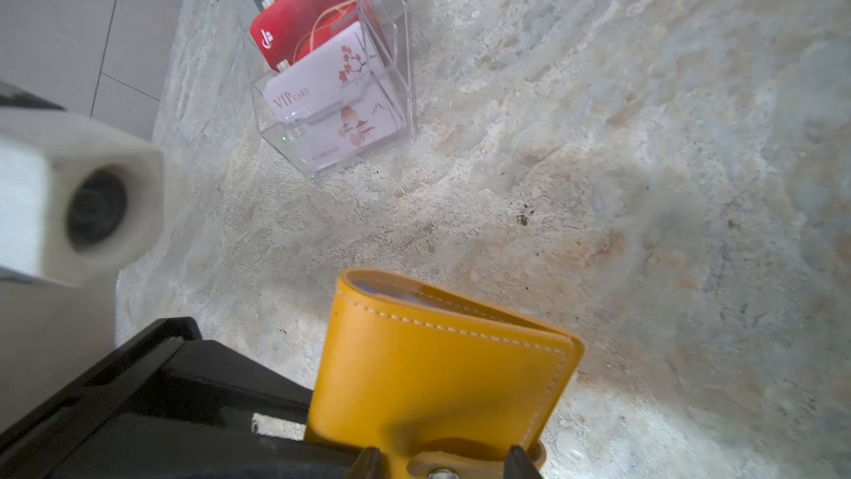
camera-relative depth of the red card versus the card holder located at (431, 371): farther or closer?
Farther
Which lateral direction should the end effector move to line up with the red card?
Left
Could you check if the red card is to the left or right of the card holder located at (431, 371) in this image?
Left
